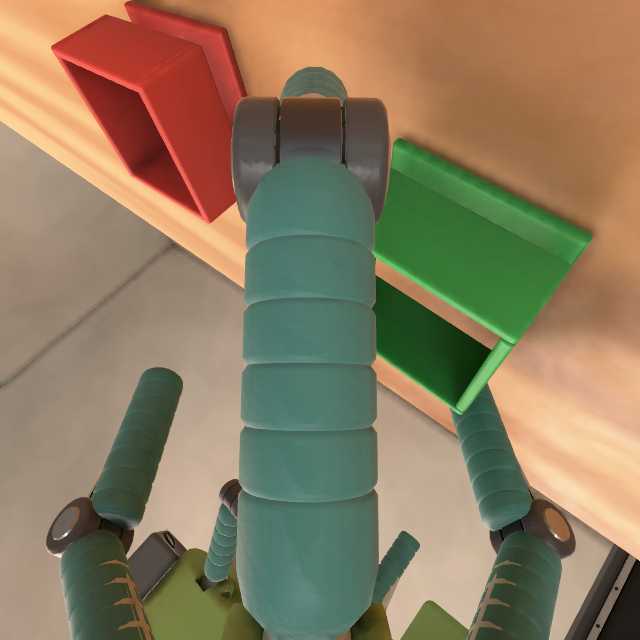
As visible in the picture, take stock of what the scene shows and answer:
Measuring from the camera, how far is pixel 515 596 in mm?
94

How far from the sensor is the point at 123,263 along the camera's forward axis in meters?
3.414

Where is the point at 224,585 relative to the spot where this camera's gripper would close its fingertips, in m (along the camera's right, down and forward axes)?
(-0.048, 0.141, 0.105)

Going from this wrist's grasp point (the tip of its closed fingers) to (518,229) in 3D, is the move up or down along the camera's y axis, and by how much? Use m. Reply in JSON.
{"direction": "up", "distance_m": 0.018}

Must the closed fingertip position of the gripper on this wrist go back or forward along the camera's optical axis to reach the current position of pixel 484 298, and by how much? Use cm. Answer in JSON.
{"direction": "back", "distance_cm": 4.4}

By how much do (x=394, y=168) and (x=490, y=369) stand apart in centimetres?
5.6

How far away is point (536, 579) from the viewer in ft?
0.322

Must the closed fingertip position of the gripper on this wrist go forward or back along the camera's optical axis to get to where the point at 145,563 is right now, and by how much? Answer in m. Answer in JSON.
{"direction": "forward", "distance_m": 0.124}

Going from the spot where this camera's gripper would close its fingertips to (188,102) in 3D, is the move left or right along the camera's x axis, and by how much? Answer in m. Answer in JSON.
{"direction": "left", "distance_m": 0.035}

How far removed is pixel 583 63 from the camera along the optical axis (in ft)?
0.241

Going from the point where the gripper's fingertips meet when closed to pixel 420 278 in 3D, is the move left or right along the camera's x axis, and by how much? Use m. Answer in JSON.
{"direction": "right", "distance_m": 0.022}

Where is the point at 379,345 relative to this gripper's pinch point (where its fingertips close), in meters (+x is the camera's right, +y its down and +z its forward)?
(0.020, 0.010, 0.004)

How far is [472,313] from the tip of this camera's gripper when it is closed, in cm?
5.5

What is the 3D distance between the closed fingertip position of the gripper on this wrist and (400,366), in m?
0.030

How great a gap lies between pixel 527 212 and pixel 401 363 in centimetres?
5.5

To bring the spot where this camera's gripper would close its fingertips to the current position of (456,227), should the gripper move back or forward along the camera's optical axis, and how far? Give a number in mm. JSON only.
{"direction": "back", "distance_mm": 36}

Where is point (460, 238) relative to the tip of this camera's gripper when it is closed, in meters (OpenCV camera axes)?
(0.031, -0.015, -0.037)

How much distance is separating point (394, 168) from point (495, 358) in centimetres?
5.5

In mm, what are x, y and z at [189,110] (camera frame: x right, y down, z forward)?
(-37, -60, 130)

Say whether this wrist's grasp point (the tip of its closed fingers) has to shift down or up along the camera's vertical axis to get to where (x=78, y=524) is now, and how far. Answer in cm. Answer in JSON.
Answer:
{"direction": "down", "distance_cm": 5.1}
